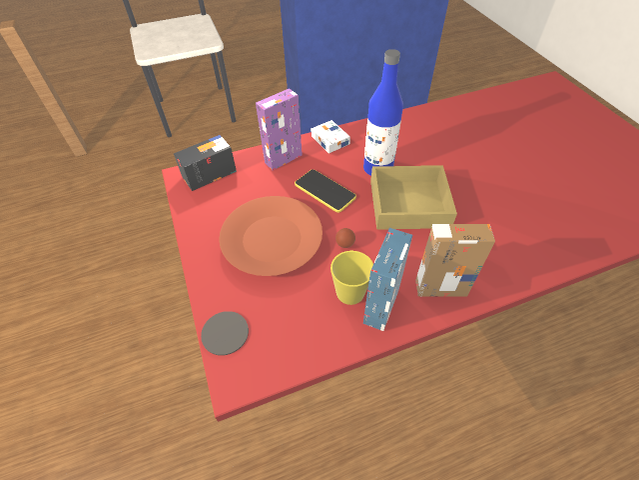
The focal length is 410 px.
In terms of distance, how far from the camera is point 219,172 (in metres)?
1.03

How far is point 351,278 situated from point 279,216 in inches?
9.38

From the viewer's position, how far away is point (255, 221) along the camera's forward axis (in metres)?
0.95

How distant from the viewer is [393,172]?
1.00 meters

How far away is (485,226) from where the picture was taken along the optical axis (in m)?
0.71

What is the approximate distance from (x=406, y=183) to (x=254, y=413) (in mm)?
954

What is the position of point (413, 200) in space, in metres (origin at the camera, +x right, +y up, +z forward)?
(0.225, 0.094, 0.987)

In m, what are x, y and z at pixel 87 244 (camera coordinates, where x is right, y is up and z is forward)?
(-1.070, -0.021, 1.911)

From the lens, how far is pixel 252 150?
3.659 feet

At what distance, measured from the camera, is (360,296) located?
2.610 feet

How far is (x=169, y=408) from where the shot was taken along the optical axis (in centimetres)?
145.0

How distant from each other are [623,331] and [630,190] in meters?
0.88

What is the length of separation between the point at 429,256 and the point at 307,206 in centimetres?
33.1

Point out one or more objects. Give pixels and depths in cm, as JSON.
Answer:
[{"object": "box", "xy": [280, 128], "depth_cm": 98.8}, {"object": "bottle", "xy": [383, 117], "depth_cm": 90.5}, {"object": "plate", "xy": [271, 235], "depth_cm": 92.6}]

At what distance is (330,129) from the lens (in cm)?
112.3

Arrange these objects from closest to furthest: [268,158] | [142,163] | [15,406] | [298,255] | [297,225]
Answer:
[298,255], [297,225], [268,158], [15,406], [142,163]

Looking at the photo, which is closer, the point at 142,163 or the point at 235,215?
the point at 235,215

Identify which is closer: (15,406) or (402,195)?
(402,195)
